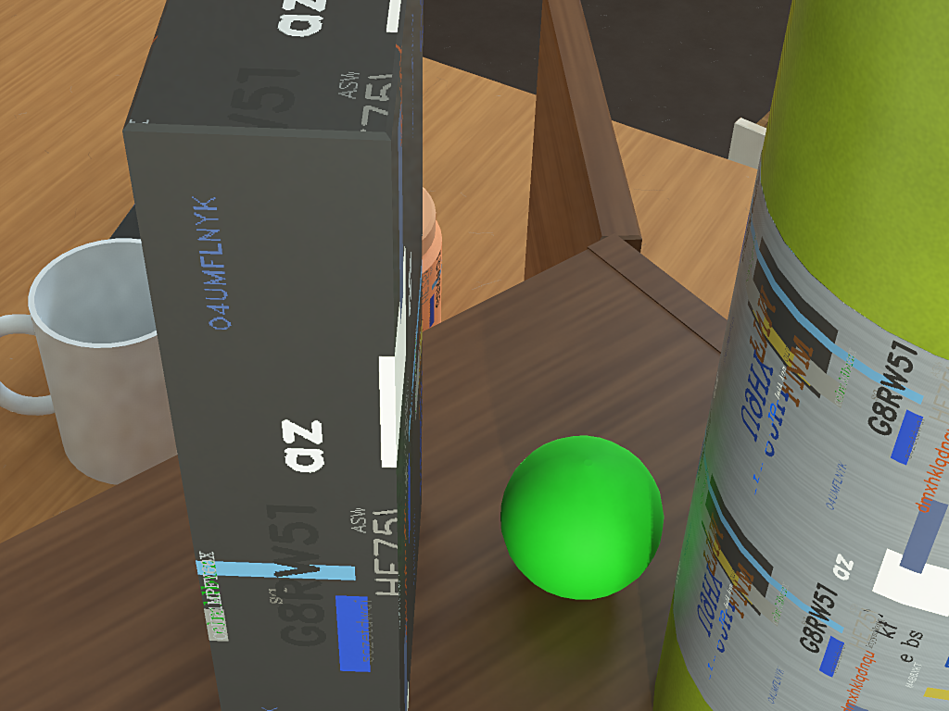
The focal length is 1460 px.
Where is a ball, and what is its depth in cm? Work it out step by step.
Location: (582, 517)
Edge pixels: (508, 481), (654, 554)
Size in the image = sqrt((654 - 508)^2 + (554 - 481)^2) = 163 px
True size: about 3.9 cm
Depth = focal length * true size / size in the image = 1460 * 3.9 / 163 = 34.9 cm
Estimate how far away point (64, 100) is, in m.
1.03
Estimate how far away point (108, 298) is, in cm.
78.4
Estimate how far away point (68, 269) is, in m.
0.76
